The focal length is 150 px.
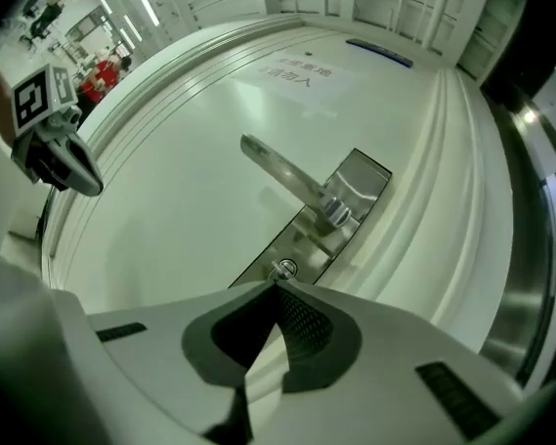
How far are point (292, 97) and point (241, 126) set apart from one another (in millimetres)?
130

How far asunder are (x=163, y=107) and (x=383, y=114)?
0.605 metres

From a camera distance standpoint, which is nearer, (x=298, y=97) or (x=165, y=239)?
(x=165, y=239)

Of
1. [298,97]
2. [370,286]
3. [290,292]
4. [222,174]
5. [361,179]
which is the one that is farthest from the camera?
[298,97]

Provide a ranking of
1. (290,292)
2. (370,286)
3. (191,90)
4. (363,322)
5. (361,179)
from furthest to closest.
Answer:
(191,90) > (361,179) > (370,286) > (290,292) > (363,322)

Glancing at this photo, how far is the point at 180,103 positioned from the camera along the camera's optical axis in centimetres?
30.2

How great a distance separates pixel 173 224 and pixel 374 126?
392 millimetres

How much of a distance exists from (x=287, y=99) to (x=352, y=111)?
5.28 inches

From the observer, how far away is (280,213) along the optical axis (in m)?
0.195

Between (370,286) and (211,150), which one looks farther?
(211,150)

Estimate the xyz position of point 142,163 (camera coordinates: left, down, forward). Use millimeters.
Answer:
(321, -133, 258)

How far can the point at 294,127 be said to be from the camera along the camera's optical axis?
0.746 feet

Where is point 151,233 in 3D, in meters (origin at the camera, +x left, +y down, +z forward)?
(0.218, 0.022, 0.211)

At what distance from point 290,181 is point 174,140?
308 mm

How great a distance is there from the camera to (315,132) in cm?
22.0

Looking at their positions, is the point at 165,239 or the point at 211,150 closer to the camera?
the point at 165,239

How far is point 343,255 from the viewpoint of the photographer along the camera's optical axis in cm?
16.6

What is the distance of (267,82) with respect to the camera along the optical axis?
27.3 centimetres

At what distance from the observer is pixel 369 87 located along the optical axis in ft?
0.791

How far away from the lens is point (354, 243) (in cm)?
16.9

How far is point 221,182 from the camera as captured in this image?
0.710ft

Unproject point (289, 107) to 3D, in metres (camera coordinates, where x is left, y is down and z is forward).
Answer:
(-0.024, -0.226, 0.242)

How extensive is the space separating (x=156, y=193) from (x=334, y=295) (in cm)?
31.7
